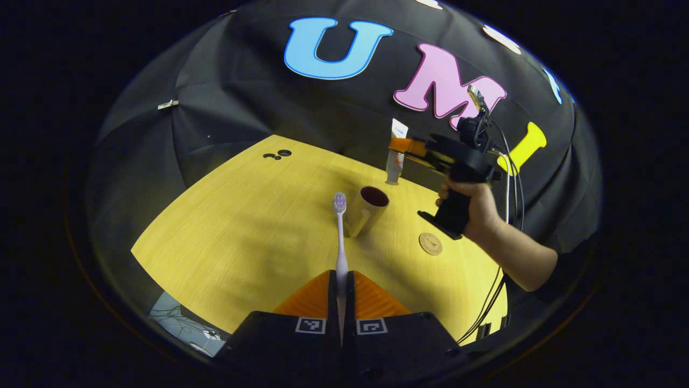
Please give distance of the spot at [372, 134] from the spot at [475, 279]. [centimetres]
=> 66.0 centimetres
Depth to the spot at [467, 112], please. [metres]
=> 0.402 metres
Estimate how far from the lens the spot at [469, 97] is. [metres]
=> 0.356 metres
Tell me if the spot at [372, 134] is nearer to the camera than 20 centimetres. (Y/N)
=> N
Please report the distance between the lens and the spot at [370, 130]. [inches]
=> 22.5 inches
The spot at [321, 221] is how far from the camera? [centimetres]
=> 40.7 centimetres
